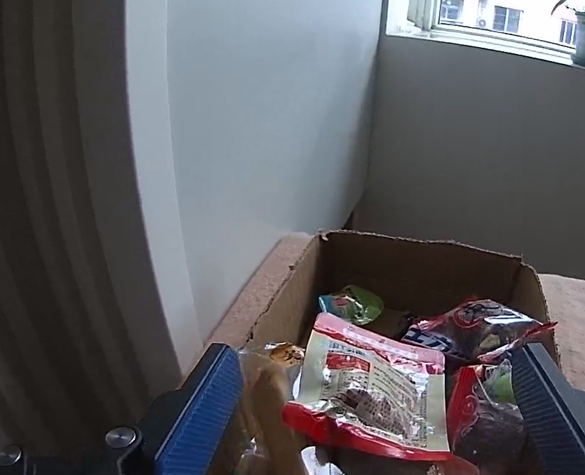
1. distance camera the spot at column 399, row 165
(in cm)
83.7 cm
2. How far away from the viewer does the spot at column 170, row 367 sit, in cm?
28.2 cm
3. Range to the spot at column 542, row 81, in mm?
654 mm
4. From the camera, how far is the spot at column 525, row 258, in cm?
81.7 cm
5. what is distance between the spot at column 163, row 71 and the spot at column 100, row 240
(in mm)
104 mm
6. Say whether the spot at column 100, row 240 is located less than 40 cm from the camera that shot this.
yep
